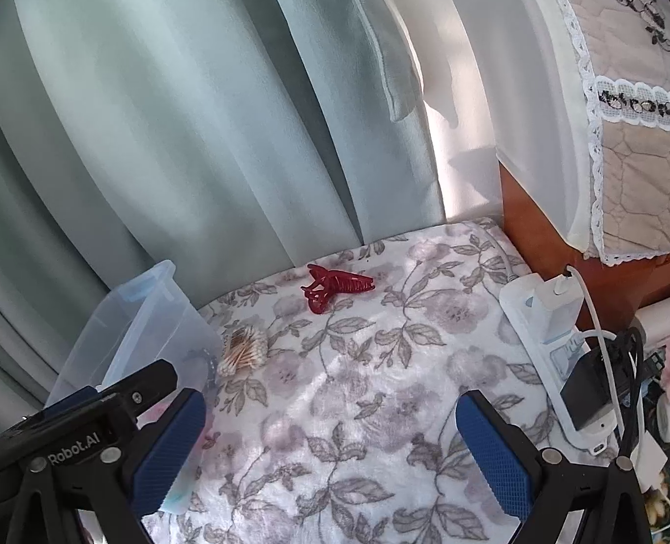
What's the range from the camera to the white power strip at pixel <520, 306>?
26.2cm.

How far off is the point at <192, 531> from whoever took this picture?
21.8cm.

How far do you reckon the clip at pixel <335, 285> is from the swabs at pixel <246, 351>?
15.3cm.

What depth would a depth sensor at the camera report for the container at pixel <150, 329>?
28.7cm.

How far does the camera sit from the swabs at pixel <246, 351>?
38.6cm.

